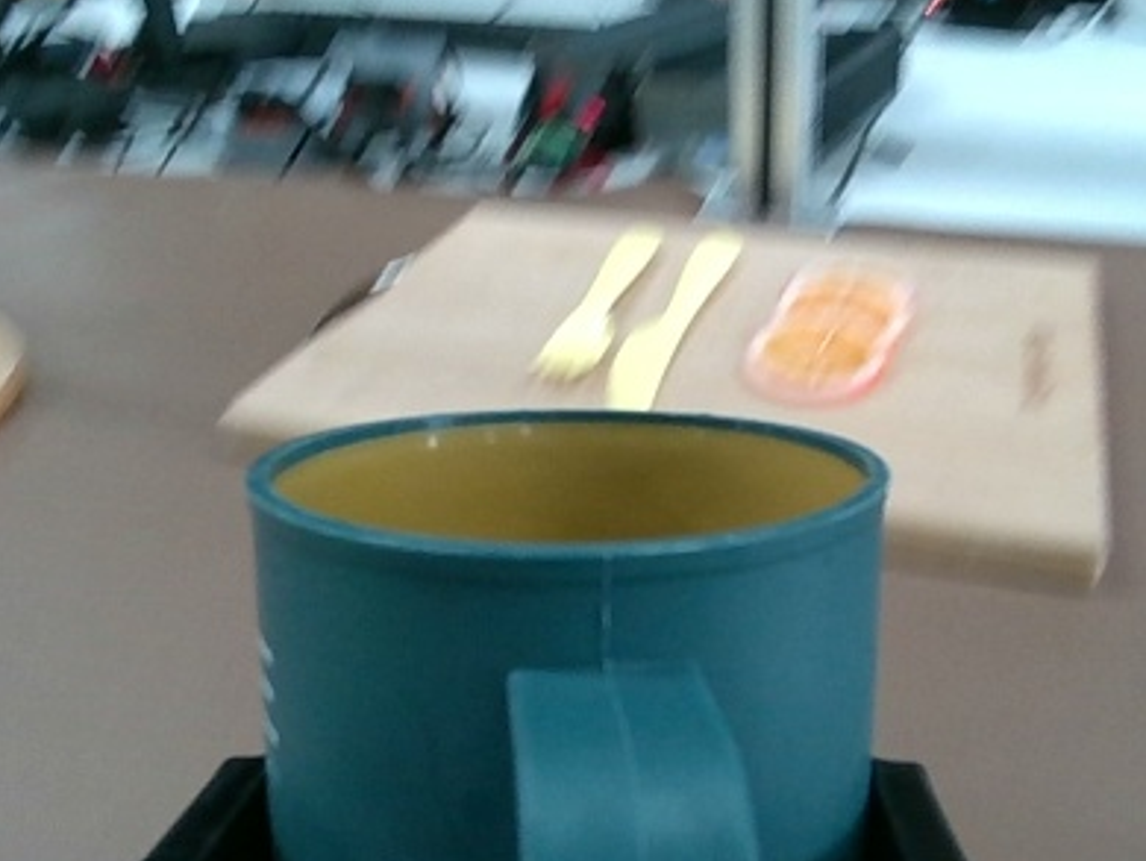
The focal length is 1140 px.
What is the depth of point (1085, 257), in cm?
59.8
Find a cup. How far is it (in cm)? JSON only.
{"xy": [571, 636], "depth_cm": 11.2}
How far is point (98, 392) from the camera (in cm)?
50.1
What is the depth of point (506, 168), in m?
0.78
